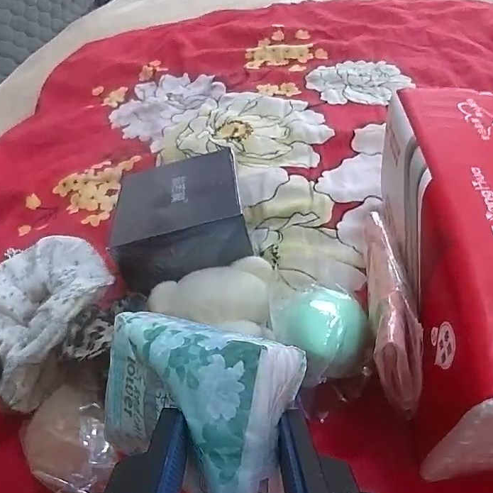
> For grasp planning: is the width of the dark box at pixel (179, 220) less than 4in?
[a] No
[b] Yes
b
> To reach the dark box at pixel (179, 220), which vertical direction in the picture must the mint green ball at pixel (321, 320) travel?
[a] down
[b] up
b
> Determine whether the dark box at pixel (179, 220) is down or up from the fluffy cream toy at pixel (223, 298) in the image.
[a] up
[b] down
a
> Does the mint green ball at pixel (321, 320) appear to the left or to the right of the fluffy cream toy at pixel (223, 298) in the frame?
[a] right
[b] left
a
> If the mint green ball at pixel (321, 320) were picked up and set down at the dark box at pixel (179, 220), which way would it have moved across the image: left or right?
[a] right
[b] left
b
